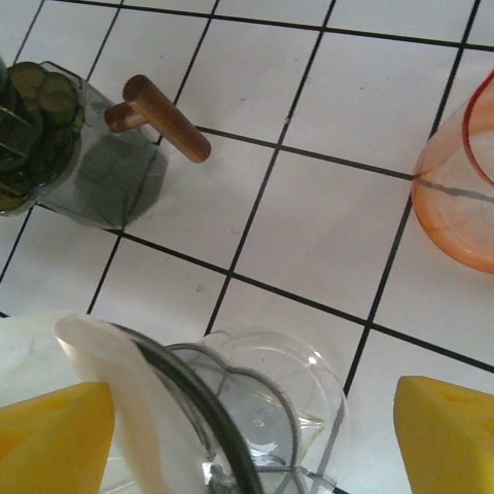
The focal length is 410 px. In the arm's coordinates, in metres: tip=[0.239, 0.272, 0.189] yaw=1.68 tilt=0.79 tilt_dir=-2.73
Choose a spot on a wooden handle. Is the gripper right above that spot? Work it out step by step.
Wooden handle: pixel (145, 105)
Going straight down, the gripper lands at: (334, 378)
Offset right in the image: about -0.085 m
Offset up in the image: about 0.154 m
Image right, in the arm's axes = (cos(yaw), sin(yaw)) = (cos(1.68), sin(1.68)) = (-0.109, 0.994)
Image up, in the arm's axes = (-sin(yaw), cos(yaw)) = (-0.994, -0.109)
Move = offset right * image right + offset up * image up = -0.085 * (-0.109, 0.994) + 0.154 * (-0.994, -0.109) = (-0.144, -0.101) m
Goal = tip + move = (0.239, 0.272) + (-0.144, -0.101) = (0.095, 0.171) m
Distance to move = sqrt((-0.144)^2 + (-0.101)^2) = 0.176 m
Lined up (within 0.02 m)? 0.176 >= 0.02, so no
